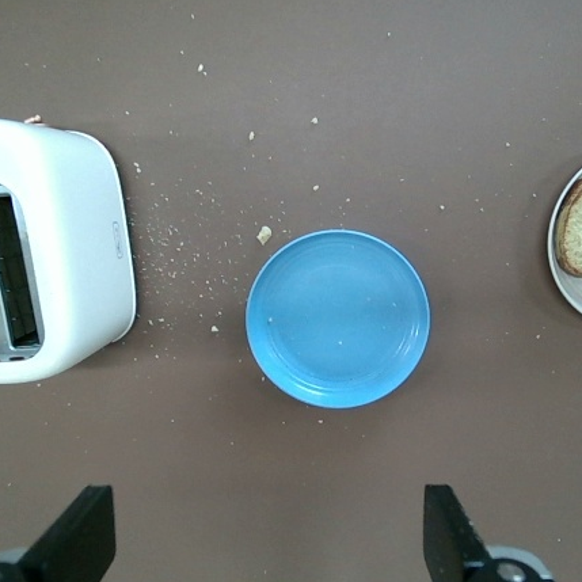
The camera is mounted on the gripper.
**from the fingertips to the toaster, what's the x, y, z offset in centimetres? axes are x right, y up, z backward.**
(-20.6, 14.9, -25.6)

